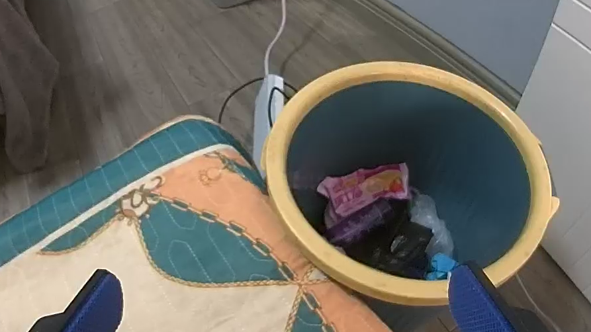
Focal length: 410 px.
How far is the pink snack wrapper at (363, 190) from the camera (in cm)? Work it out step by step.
Real size ≈ 10.6 cm
Endpoints: (328, 200), (408, 179)
Size in the image = sqrt((408 - 328)^2 + (200 - 179)^2) = 83 px
Distance = focal length * real size / size in the image = 410 * 10.6 / 83 = 52.4 cm
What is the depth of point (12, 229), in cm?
32.2
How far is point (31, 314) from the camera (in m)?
0.283
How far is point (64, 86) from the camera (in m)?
0.856
